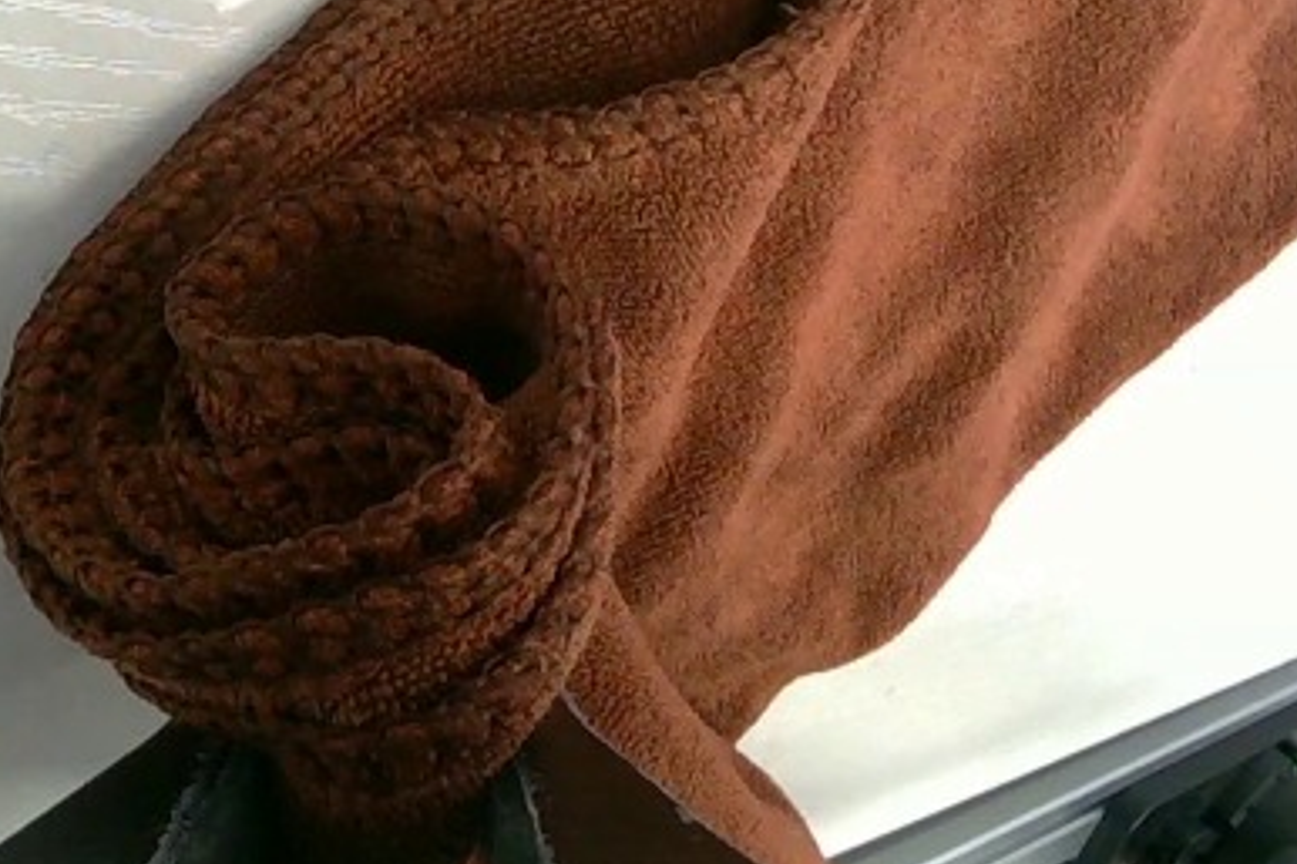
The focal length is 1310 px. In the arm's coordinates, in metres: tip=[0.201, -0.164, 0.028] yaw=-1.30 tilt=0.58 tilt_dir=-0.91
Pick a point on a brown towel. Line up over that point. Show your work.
Brown towel: at (885, 159)
Where the gripper would land: (311, 524)
Gap right in the picture: about 0.075 m
Gap up in the picture: about 0.036 m
Picture right, in the arm's axes = (cos(yaw), sin(yaw)) = (cos(-1.30), sin(-1.30)) = (0.267, -0.964)
Picture up, in the arm's axes = (-sin(yaw), cos(yaw)) = (0.964, 0.267)
Move = gap right * picture right + gap up * picture up = 0.075 * (0.267, -0.964) + 0.036 * (0.964, 0.267) = (0.055, -0.063) m
Goal = tip + move = (0.201, -0.164) + (0.055, -0.063) = (0.256, -0.227) m
Length of the move = sqrt(0.055^2 + (-0.063)^2) = 0.084 m
Lined up before the move (within 0.02 m)? 0.084 >= 0.02, so no
